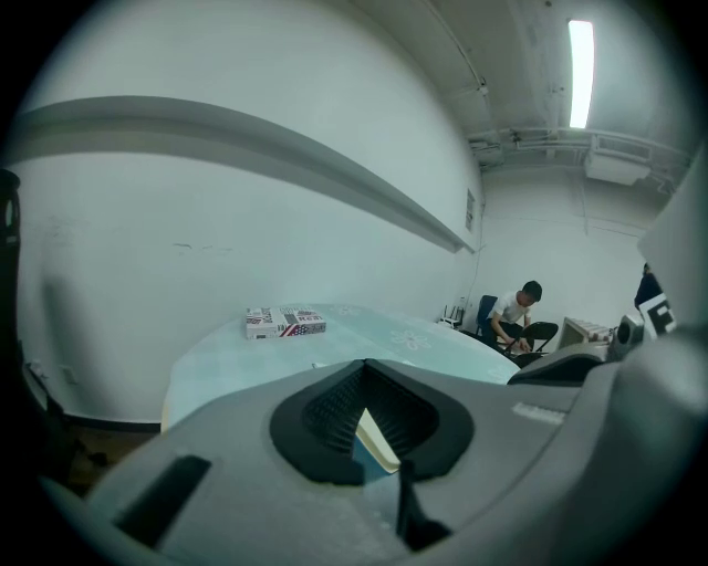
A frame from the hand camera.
> Find the real distance, not the image one, between the spot at pixel (x=466, y=196) and the spot at pixel (x=299, y=130).
(A) 951 mm
(B) 2068 mm
B
> Which is nearer to us in this shot, the spot at pixel (x=466, y=196) or the spot at pixel (x=367, y=187)?
(A) the spot at pixel (x=367, y=187)
(B) the spot at pixel (x=466, y=196)
A
> In three-dimensional space, how far apart are the spot at pixel (x=444, y=318) and the spot at pixel (x=433, y=297)?
(A) 442 mm
(B) 1394 mm
(C) 648 mm
(D) 951 mm
A
> For this image, is the spot at pixel (x=221, y=185) less than 1000 mm away from the camera?
(A) Yes
(B) No
A
> Checking: how far is the spot at pixel (x=367, y=187) from the spot at pixel (x=221, y=185)?
(A) 525 mm
(B) 795 mm
B
> Is the spot at pixel (x=299, y=130) more distant from the camera than 200 mm?
(A) No
(B) Yes
B
> Say the depth of the spot at pixel (x=381, y=154).
(A) 1137 mm
(B) 794 mm
(C) 555 mm
B
